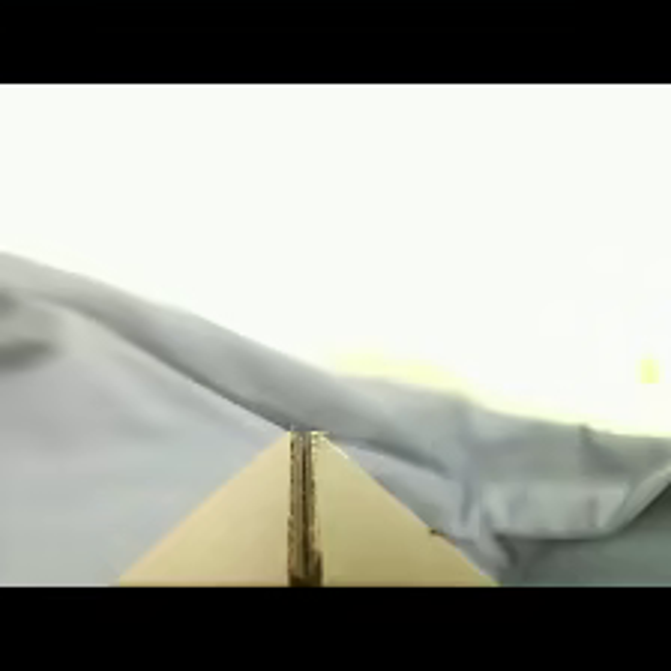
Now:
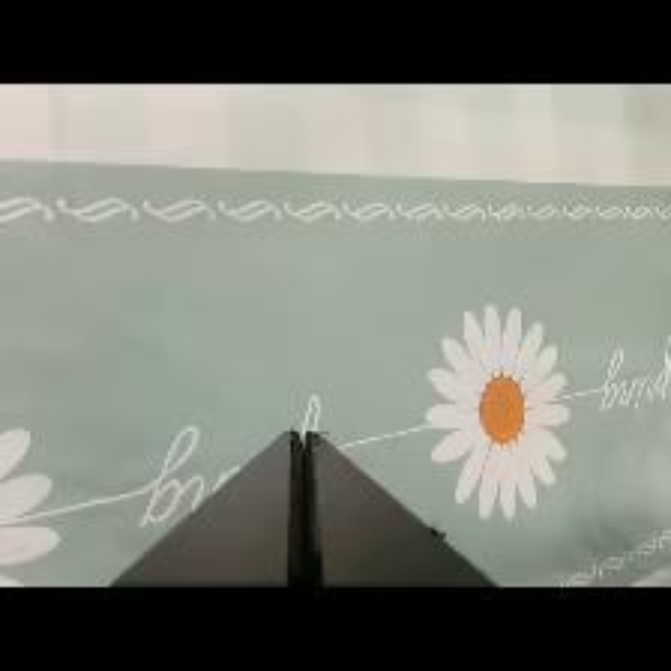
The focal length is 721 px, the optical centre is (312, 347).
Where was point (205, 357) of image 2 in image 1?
out of view
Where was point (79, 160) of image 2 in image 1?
out of view
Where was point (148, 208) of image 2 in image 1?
out of view
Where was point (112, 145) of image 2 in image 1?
out of view
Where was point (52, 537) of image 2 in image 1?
out of view
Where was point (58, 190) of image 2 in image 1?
out of view
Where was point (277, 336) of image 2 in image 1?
out of view
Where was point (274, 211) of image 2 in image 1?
out of view
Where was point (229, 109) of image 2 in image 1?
out of view
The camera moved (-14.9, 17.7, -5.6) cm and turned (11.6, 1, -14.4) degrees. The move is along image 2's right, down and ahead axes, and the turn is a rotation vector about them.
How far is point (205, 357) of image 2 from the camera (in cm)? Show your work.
Same point in image 1: out of view, so can't triangulate
Estimated depth ≈ 31.8 cm
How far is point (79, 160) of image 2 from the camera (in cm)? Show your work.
Same point in image 1: out of view, so can't triangulate
Estimated depth ≈ 29.1 cm
